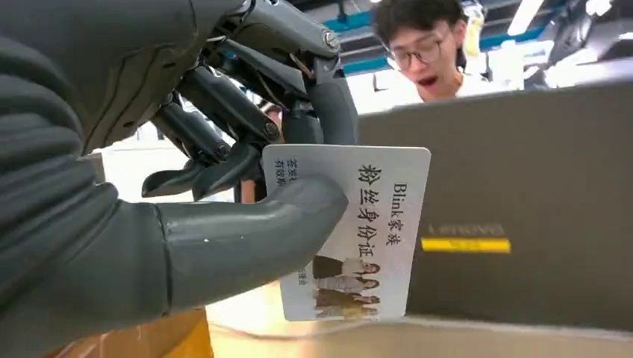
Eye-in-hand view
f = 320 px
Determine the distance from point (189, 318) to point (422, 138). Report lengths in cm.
They're about 22.8 cm apart.
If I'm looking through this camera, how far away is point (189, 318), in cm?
Close to 24.5 cm.
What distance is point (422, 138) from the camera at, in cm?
25.3 cm.
